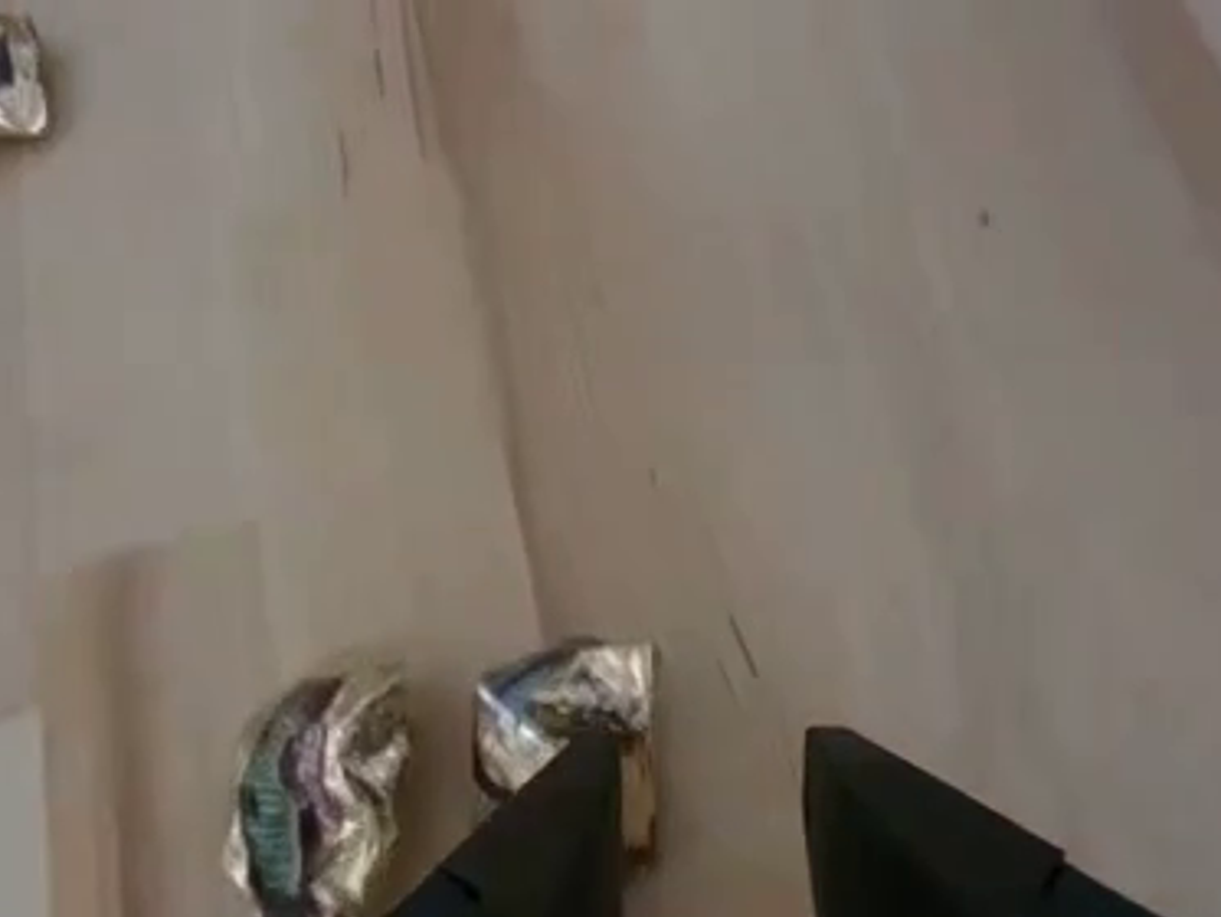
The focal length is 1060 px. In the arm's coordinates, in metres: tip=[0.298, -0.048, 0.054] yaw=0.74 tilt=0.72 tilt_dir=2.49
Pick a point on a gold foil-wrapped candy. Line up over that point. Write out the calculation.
Gold foil-wrapped candy: pixel (328, 745)
Where the gripper would land: (728, 847)
Offset right in the image ≈ -0.057 m
Offset up in the image ≈ 0.013 m
Image right, in the arm's axes = (cos(yaw), sin(yaw)) = (cos(0.74), sin(0.74)) = (0.738, 0.674)
Image up, in the arm's axes = (-sin(yaw), cos(yaw)) = (-0.674, 0.738)
Move = offset right × image right + offset up × image up = -0.057 × (0.738, 0.674) + 0.013 × (-0.674, 0.738) = (-0.051, -0.029) m
Target = tip + move = (0.298, -0.048) + (-0.051, -0.029) = (0.247, -0.077) m
Length of the move = √((-0.051)² + (-0.029)²) = 0.059 m
Lined up already (within 0.02 m)? 0.059 ≥ 0.02, so no
